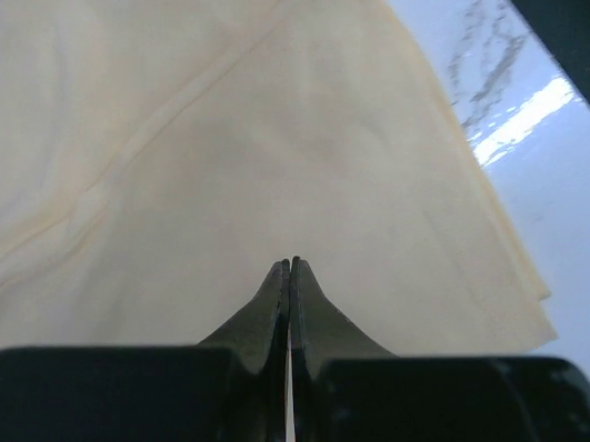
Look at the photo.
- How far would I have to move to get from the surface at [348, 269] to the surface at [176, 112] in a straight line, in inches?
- That's roughly 3.7 inches.
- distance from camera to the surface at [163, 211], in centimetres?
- That's 18.2 centimetres.
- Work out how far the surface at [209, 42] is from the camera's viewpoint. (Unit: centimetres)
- The surface at [209, 42] sits about 16.2 centimetres away.
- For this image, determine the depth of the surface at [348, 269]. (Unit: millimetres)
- It's 180 millimetres away.
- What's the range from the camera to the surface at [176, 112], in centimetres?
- Close to 17.0 centimetres.
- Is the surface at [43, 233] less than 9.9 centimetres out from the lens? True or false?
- false
